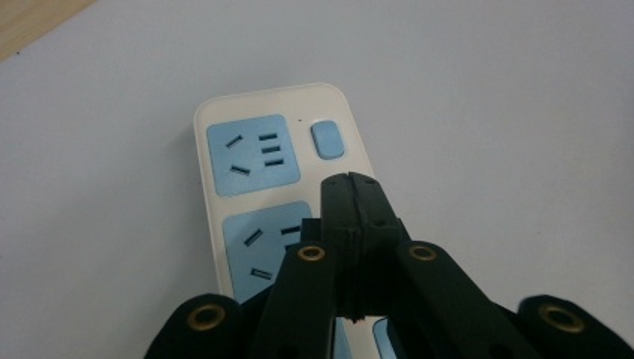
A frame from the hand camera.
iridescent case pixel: no iridescent case in view
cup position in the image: cup not found
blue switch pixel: (326, 139)
